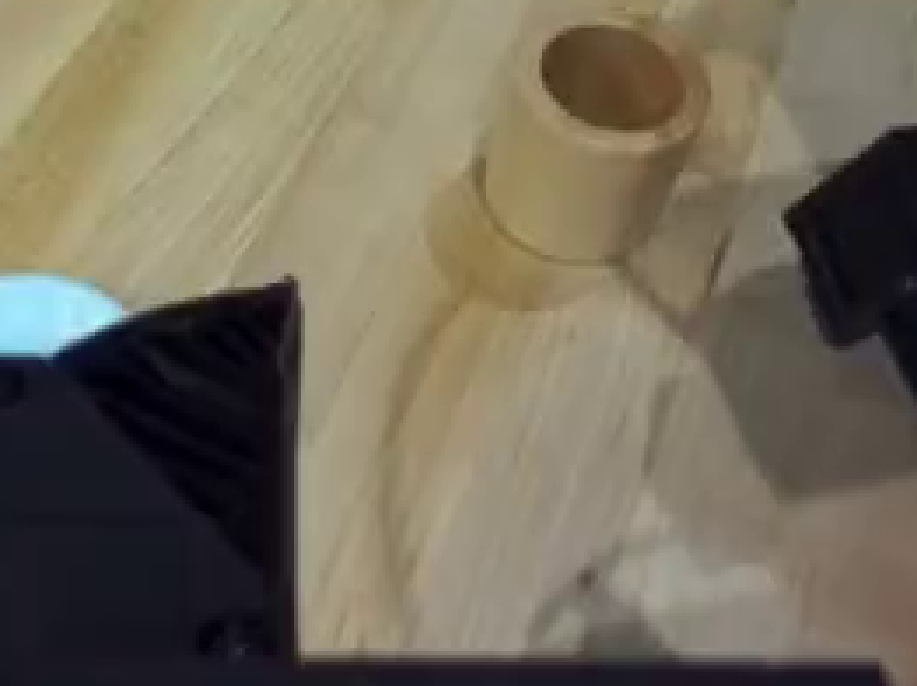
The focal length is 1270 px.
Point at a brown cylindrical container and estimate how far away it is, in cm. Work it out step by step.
Pixel: (586, 145)
Endpoints: (548, 257), (631, 27)
Span in pixels = √((631 - 548)² + (257 - 27)²) = 245 px
Physical span ≈ 7.6 cm
Depth = focal length · physical span / span in pixels = 1270 · 7.6 / 245 = 39.4 cm
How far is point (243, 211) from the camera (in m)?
0.415
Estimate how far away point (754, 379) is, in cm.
38.8
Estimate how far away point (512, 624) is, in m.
0.340
